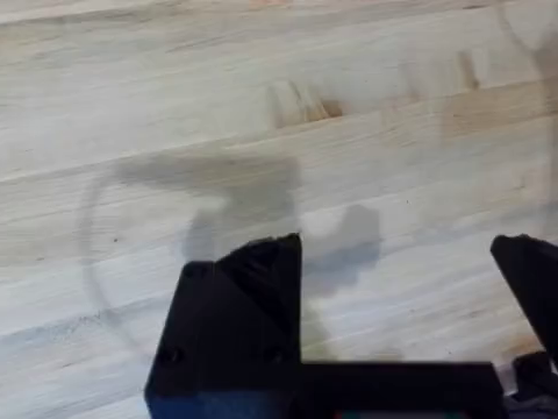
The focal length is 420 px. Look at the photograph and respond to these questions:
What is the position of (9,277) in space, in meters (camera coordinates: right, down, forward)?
(-0.248, 0.063, 0.404)

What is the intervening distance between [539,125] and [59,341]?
22.29 inches

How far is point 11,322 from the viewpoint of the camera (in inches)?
15.95

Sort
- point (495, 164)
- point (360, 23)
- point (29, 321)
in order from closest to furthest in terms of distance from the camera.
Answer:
point (29, 321) < point (360, 23) < point (495, 164)

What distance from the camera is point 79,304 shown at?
414 millimetres

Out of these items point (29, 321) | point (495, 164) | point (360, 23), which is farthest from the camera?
point (495, 164)

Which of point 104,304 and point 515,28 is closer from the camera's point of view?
point 104,304

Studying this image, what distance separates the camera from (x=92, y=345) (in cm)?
41.7

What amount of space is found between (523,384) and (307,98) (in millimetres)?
404

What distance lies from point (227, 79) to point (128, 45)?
3.80 inches

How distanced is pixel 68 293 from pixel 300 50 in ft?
1.086

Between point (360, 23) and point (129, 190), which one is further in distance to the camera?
point (360, 23)

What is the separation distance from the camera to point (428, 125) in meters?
0.462

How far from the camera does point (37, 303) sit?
1.339ft

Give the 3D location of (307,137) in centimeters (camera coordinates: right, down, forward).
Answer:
(3.0, -7.4, 44.1)

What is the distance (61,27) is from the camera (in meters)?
0.404

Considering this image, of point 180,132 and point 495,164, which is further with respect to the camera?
point 495,164

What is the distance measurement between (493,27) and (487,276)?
285mm

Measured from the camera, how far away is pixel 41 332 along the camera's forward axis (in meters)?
0.409

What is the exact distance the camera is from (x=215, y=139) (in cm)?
42.8

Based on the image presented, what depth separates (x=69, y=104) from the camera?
0.407 meters

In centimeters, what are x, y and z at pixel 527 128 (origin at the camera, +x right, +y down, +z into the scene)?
(29.0, -9.4, 48.1)

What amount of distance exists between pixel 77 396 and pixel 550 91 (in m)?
0.609
